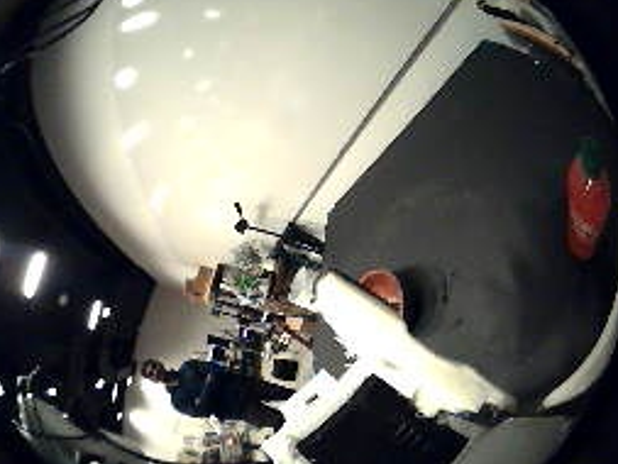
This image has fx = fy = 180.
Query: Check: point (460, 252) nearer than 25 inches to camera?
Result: yes
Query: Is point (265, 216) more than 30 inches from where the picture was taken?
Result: yes
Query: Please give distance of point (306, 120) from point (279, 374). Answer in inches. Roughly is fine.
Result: 121
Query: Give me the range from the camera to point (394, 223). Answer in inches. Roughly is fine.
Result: 23
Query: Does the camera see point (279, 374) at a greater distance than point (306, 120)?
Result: yes
